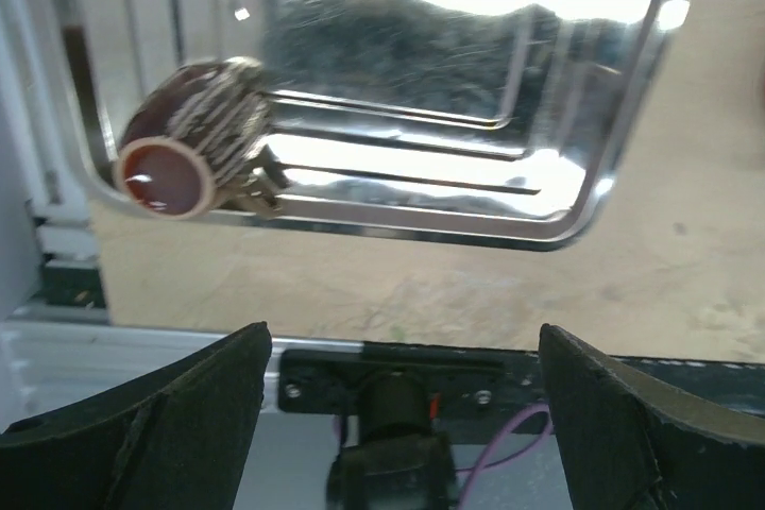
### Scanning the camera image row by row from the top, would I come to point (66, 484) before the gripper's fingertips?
No.

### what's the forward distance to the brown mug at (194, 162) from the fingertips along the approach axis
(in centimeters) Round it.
About 9 centimeters.

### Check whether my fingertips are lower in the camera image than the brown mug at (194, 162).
Yes.

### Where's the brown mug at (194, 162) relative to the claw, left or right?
Should be left.

